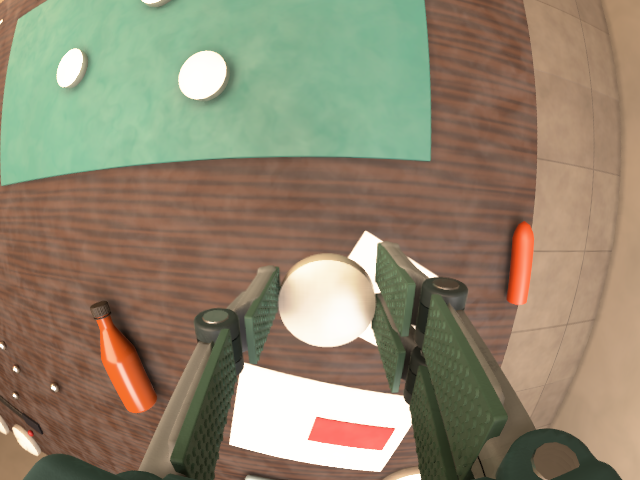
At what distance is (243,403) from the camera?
0.410 meters

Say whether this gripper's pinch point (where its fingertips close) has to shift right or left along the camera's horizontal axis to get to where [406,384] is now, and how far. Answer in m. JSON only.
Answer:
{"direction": "right", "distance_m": 0.037}

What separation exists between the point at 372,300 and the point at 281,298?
2.18 inches

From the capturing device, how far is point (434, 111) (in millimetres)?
316

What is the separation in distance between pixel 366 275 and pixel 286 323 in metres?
0.058

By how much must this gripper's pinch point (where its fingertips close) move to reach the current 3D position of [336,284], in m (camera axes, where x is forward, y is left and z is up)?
(0.006, -0.006, 0.009)

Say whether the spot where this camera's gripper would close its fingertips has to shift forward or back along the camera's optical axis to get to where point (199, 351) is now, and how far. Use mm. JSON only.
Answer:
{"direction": "back", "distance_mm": 64}

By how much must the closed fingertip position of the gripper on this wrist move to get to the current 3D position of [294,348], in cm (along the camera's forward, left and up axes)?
(21.5, 3.8, -10.8)

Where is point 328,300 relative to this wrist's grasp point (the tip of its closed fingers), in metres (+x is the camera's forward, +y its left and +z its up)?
(0.009, -0.001, -0.001)

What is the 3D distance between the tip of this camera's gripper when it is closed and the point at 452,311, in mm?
87

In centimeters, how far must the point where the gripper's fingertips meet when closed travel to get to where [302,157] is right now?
20.7

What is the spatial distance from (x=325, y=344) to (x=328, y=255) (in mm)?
59

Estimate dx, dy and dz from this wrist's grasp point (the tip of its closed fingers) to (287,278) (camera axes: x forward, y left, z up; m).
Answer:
(0.008, 0.023, 0.013)

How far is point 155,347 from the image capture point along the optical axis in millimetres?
397

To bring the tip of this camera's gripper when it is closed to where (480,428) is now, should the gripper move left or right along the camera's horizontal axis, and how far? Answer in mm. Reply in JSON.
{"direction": "right", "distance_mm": 31}

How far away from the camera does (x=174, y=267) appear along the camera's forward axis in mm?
367

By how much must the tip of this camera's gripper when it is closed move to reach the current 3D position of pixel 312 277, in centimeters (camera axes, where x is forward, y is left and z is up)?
(0.5, 0.9, 1.4)

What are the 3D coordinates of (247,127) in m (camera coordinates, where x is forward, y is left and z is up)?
(0.319, 0.081, 0.125)

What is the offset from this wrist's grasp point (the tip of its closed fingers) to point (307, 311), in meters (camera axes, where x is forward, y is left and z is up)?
(0.011, 0.012, -0.008)

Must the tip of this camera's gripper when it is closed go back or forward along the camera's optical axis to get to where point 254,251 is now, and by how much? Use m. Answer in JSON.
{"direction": "forward", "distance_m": 0.187}
